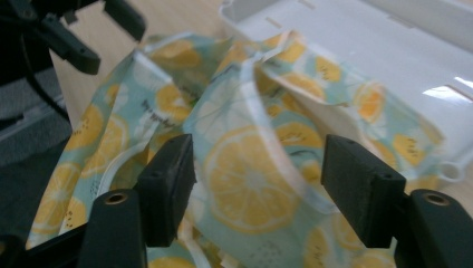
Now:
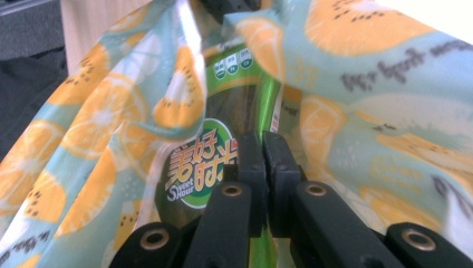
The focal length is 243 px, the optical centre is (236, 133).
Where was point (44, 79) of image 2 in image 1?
[56, 163]
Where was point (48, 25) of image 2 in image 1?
[38, 139]
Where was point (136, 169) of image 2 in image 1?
hidden
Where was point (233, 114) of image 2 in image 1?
hidden
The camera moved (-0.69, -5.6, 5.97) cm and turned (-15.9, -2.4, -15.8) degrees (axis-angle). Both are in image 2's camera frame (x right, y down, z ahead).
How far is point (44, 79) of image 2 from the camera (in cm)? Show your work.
Same point in image 1: (56, 163)
Lens distortion: small
Corrected for the turn = (56, 163) rotated by (15.9, 2.4, 15.8) degrees = (74, 47)
Disparity in y = 47 - 79 = -32 px
Pixels from centre = 47 - 133 = -86 px
Depth = (focal length · move down - pixels from centre · move ahead) / disparity = (243 · (-5.6) - (-86) · 5.97) / (-32) = (-1360.8 - (-513.42)) / (-32) = -847.38 / (-32) = 26.5 cm
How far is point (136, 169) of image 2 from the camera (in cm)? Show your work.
Same point in image 1: hidden, so can't triangulate
Estimated depth ≈ 12.6 cm
